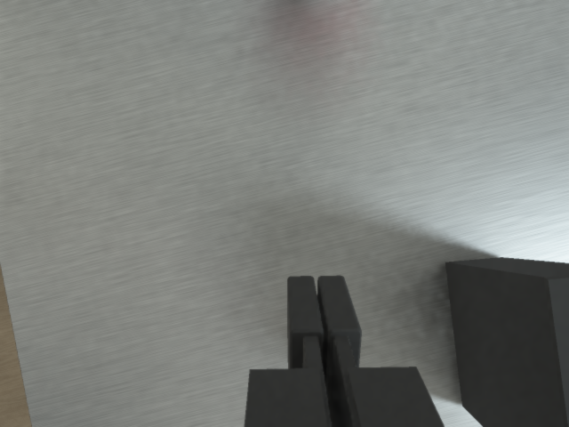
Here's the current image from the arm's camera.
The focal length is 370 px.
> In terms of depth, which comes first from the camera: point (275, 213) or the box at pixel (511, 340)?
The box at pixel (511, 340) is closer.
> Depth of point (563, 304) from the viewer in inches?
Depth: 4.7 inches.
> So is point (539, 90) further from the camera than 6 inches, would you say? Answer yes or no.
Yes
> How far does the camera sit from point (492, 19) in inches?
Somewhere near 8.3 inches.
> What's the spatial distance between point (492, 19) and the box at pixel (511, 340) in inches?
I'd say 6.9 inches.
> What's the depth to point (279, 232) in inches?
About 8.1 inches from the camera.
